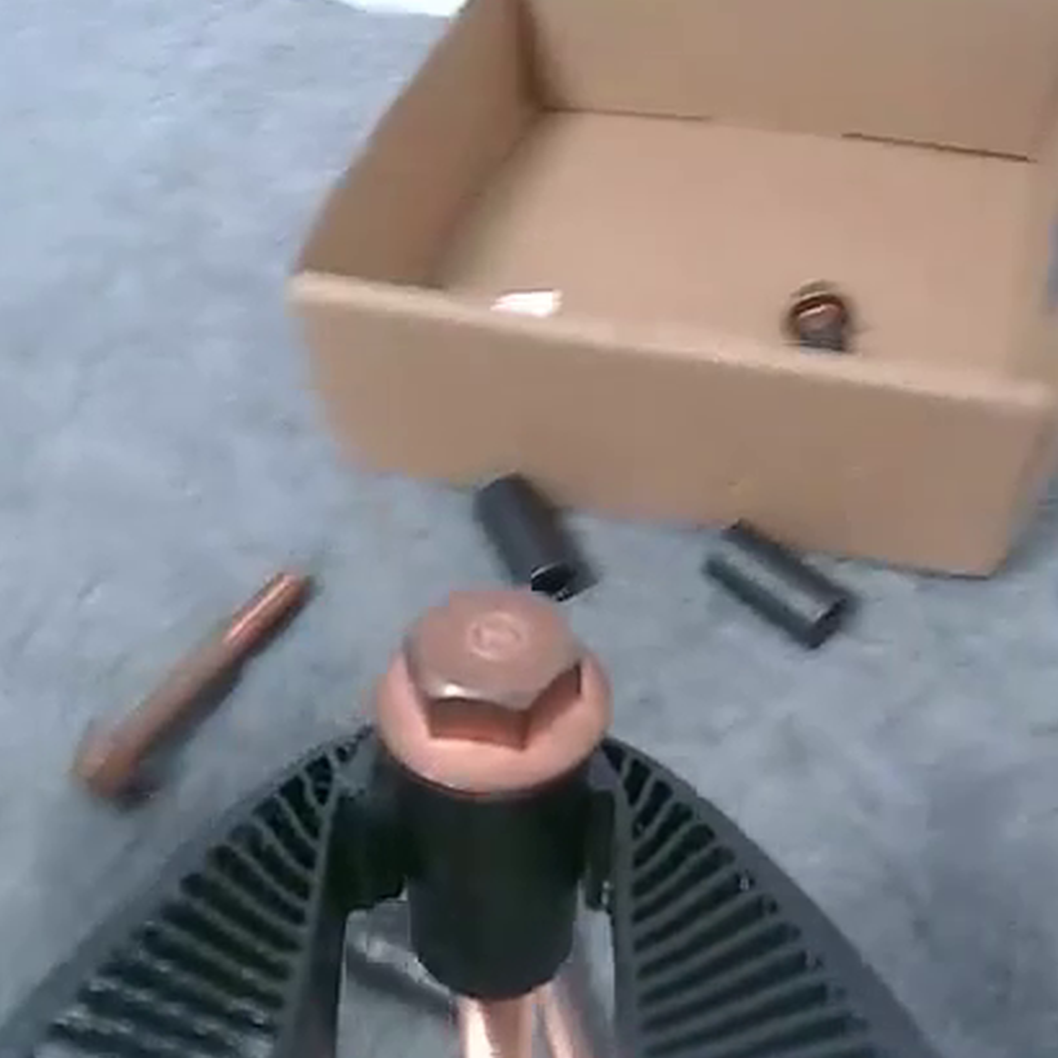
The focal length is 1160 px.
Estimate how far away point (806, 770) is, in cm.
28.1
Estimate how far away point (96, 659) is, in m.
0.315
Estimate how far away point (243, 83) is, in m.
0.471
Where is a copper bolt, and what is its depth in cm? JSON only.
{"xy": [109, 762], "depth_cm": 28.0}
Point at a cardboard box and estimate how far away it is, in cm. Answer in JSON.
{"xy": [667, 130], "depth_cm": 42.9}
